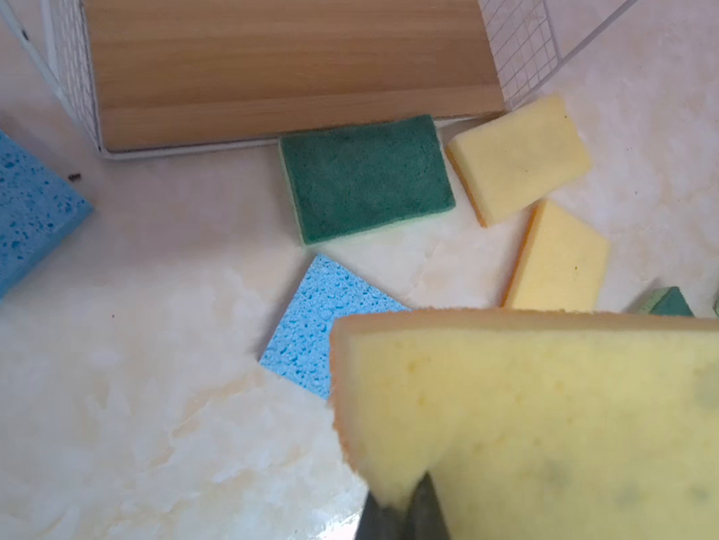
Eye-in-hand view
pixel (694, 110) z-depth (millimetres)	435
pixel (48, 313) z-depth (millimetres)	271
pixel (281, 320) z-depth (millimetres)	301
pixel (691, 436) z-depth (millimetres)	86
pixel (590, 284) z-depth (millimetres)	347
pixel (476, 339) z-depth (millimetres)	82
